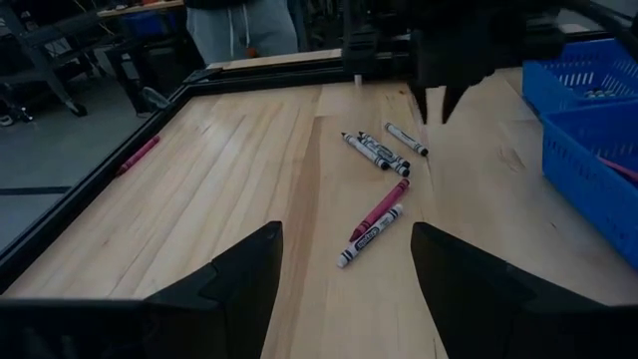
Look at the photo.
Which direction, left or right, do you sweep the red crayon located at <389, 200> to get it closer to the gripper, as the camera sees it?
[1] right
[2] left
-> [2] left
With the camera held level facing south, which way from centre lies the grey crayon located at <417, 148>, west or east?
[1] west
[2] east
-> [1] west
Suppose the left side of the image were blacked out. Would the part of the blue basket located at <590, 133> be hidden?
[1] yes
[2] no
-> [2] no
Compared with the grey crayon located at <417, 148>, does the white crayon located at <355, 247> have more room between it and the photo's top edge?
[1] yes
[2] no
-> [1] yes
